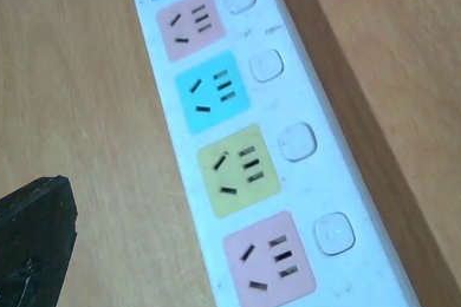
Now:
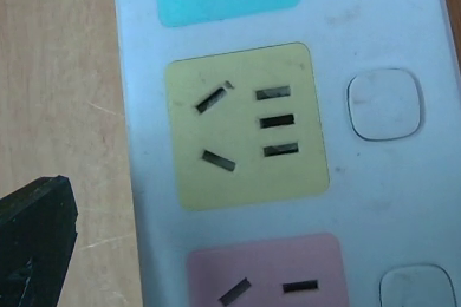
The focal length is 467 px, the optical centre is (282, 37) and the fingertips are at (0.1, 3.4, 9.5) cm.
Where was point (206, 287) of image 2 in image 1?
[234, 253]
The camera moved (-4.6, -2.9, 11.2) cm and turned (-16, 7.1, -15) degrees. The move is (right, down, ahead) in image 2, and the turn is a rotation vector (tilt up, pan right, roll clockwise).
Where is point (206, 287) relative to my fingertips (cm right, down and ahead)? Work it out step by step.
In image 1: (234, 253)
Lens distortion: small
With the camera's turn undone = (234, 253) rotated by (16, -7.1, 15) degrees = (145, 89)
Shift in y = 89 − 287 = -198 px
Pixels from centre = 89 − 37 = 52 px
Depth = (focal length × move down − pixels from centre × move ahead) / shift = (467 × (-2.9) − 52 × 11.2) / (-198) = (-1354.3 − 582.4) / (-198) = -1936.7 / (-198) = 9.8 cm
Right of the camera = (x − centre x) × depth / focal length = (206 − 282) × 9.8 / 467 = -1.6 cm
Down from the camera = (y − centre y) × depth / focal length = (287 − 37) × 9.8 / 467 = 5.2 cm
From the fingertips = (right, down, depth) − fingertips = (-1.6, 5.2, 9.8) − (0.1, 3.4, 9.5) = (-1.7, 1.8, 0.3) cm
Would the fingertips close on that exact spot? maybe
